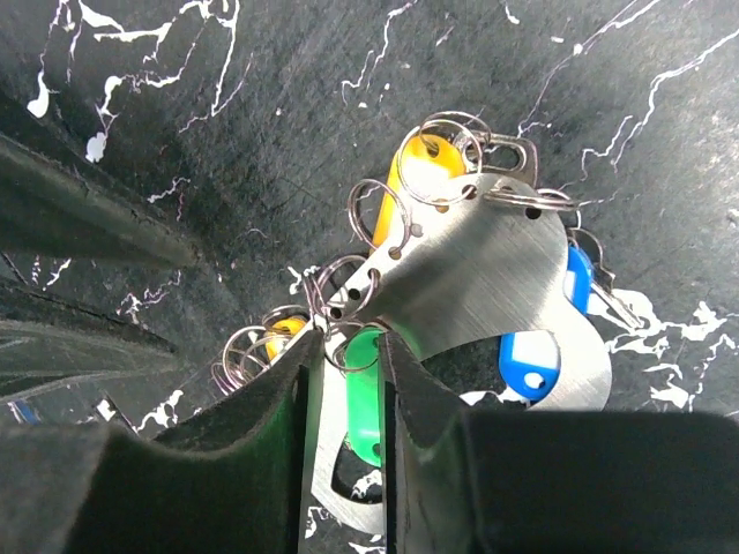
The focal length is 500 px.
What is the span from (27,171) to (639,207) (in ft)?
0.50

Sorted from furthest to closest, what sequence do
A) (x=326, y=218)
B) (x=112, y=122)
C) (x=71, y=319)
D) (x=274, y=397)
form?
(x=112, y=122), (x=326, y=218), (x=71, y=319), (x=274, y=397)

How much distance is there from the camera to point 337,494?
190mm

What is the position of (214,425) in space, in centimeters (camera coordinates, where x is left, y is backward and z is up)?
(2.4, -7.8, -2.3)

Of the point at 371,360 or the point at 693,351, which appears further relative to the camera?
the point at 371,360

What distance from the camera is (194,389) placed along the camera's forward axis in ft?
0.69

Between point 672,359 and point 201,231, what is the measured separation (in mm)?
158

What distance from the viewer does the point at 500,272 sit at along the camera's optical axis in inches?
5.39

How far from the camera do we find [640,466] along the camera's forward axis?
3.1 cm

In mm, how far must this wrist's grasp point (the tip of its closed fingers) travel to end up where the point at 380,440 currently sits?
33

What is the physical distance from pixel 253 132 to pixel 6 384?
0.10m

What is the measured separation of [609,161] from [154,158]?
15.4cm

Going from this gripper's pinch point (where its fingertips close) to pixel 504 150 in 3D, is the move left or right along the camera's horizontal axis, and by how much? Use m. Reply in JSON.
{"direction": "right", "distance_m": 0.042}

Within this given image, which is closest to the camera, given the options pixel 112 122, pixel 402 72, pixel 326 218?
pixel 402 72

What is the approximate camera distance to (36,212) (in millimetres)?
136

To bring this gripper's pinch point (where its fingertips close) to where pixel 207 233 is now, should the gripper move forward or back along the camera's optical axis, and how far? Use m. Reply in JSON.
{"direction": "forward", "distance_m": 0.036}

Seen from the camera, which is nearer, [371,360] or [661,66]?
[661,66]

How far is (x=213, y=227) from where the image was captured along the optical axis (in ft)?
0.60

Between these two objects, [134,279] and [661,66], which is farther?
[134,279]

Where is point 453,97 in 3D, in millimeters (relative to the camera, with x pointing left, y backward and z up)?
(-23, -137, 49)

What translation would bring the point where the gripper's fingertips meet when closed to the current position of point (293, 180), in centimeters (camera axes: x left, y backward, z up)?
(1.8, -1.5, 5.1)

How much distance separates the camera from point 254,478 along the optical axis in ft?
0.23

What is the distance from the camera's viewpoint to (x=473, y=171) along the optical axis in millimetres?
136

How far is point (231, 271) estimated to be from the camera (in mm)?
186

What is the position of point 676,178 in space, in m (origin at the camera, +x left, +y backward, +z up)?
(-0.074, -0.120, 0.024)

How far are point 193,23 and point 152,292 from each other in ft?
0.34

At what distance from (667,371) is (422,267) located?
0.236ft
